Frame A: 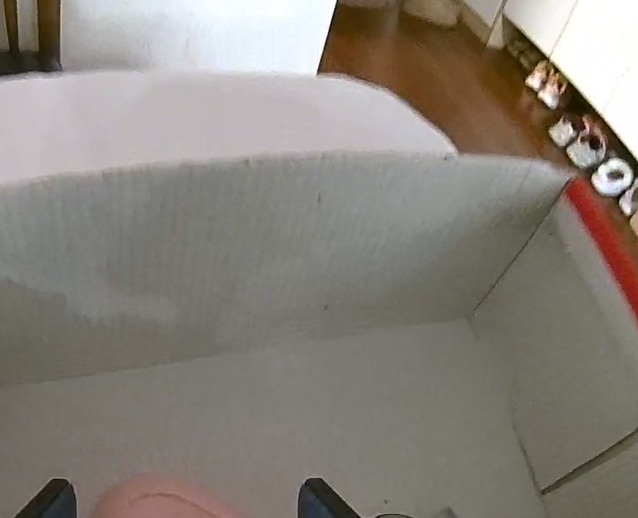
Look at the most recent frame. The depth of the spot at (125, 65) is 108.2cm.
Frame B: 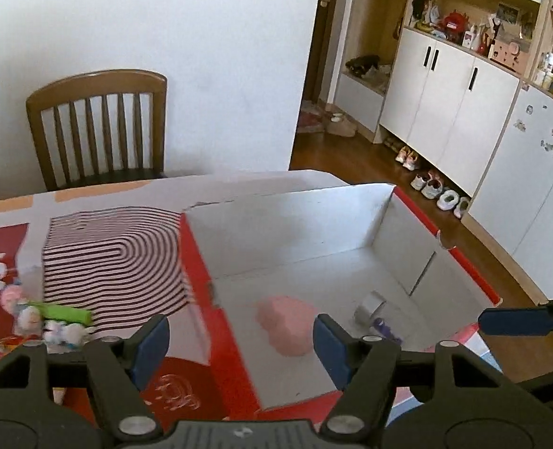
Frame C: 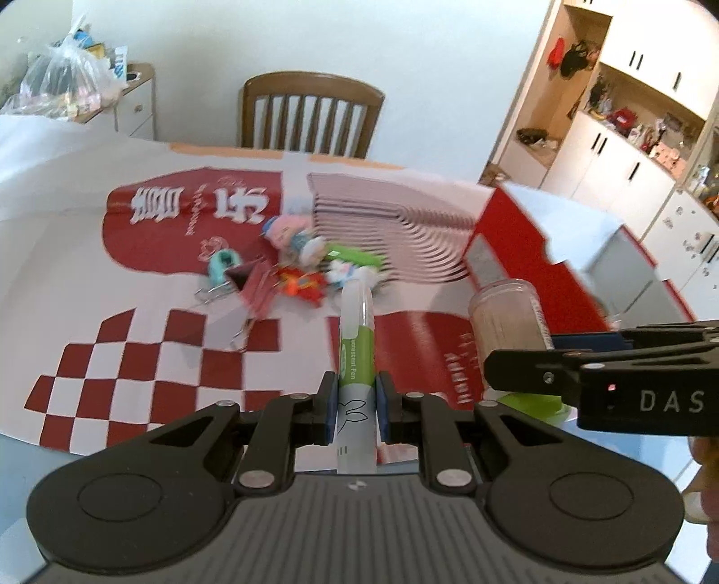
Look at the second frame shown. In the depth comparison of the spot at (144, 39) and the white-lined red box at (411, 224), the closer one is the white-lined red box at (411, 224).
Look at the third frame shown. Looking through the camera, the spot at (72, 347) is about 20.2cm away.
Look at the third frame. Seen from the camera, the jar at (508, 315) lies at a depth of 16.7cm.
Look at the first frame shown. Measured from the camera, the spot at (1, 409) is 21.0cm away.
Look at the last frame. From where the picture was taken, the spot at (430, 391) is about 25.6cm away.
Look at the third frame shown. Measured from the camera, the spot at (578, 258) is 43.8cm away.
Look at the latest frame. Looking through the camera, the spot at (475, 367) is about 28.1cm away.
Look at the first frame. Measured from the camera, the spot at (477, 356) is 30.0cm away.
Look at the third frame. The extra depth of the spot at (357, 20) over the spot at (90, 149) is 39.2cm.
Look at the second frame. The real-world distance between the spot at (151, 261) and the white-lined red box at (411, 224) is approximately 33.2cm.
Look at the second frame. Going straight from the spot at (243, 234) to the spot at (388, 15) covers 307.8cm.
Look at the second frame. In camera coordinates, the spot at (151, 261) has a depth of 41.9cm.
